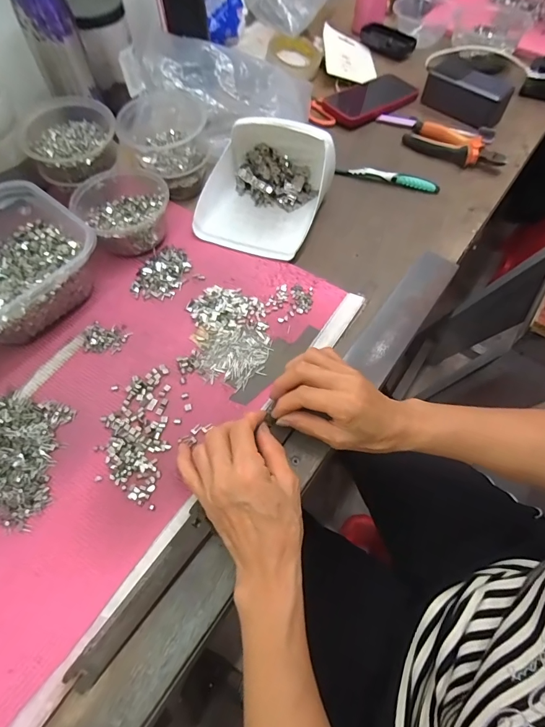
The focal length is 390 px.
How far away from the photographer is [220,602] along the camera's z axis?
32.2 centimetres

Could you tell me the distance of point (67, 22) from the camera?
0.486 metres

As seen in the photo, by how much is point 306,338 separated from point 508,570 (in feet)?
1.024

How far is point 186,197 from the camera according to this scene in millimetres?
554

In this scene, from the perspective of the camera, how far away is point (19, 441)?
14.64 inches

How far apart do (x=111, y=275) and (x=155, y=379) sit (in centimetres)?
16.6

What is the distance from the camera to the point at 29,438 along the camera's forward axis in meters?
0.375

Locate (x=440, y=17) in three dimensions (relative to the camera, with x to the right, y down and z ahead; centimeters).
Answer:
(34.9, -72.0, 80.1)

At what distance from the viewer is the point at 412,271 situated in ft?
1.539

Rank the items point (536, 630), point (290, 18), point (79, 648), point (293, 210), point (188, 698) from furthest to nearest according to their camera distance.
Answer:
point (188, 698), point (290, 18), point (293, 210), point (79, 648), point (536, 630)

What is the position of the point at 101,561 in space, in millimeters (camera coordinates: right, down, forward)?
(-145, 168, 326)

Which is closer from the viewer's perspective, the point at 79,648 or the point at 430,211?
the point at 79,648

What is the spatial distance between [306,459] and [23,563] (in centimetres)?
26.1

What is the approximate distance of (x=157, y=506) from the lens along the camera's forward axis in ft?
1.141

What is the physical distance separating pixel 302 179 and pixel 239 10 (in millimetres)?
428

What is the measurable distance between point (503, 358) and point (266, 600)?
482mm

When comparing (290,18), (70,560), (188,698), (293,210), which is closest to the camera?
(70,560)

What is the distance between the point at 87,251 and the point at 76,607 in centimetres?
33.6

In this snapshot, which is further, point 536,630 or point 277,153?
point 277,153

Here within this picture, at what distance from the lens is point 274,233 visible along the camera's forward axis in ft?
1.669

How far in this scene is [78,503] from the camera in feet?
1.148

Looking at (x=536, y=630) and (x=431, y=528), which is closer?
(x=536, y=630)

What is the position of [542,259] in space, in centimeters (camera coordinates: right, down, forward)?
(49.5, -19.0, 70.6)
